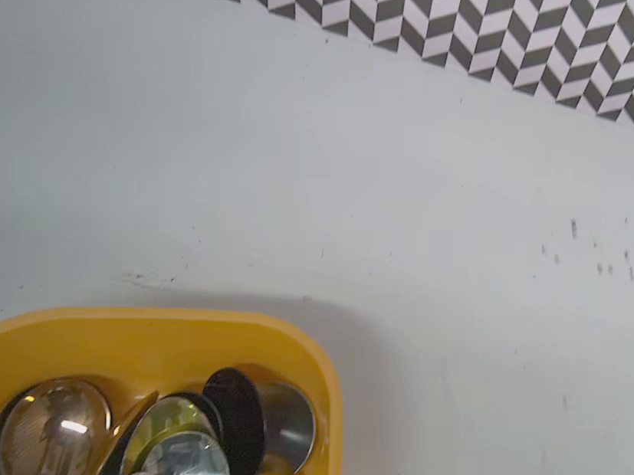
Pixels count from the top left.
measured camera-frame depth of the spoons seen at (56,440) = 29.2 cm
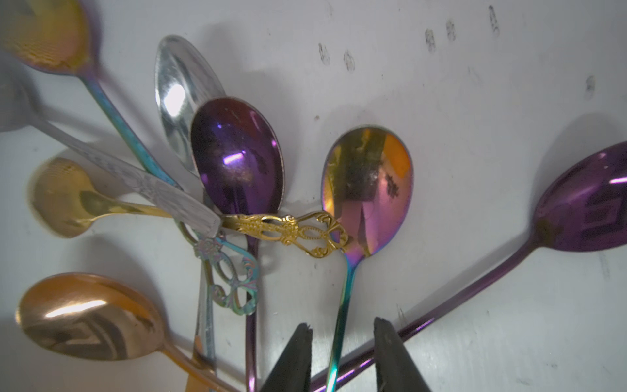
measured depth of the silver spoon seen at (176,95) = 9.5 cm
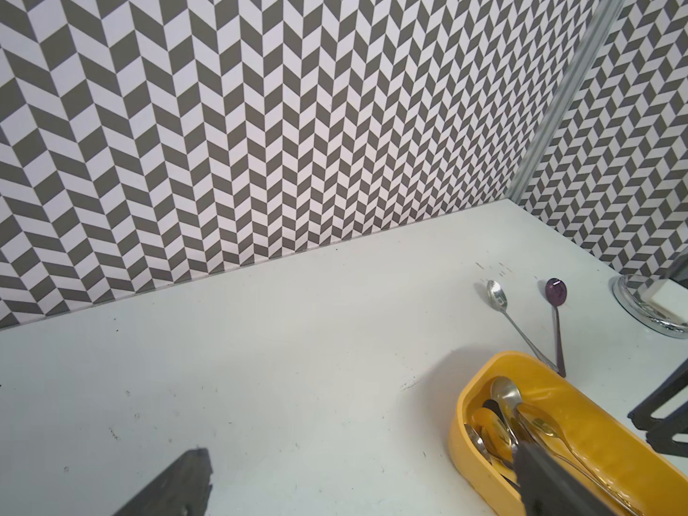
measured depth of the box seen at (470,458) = 31.9 cm
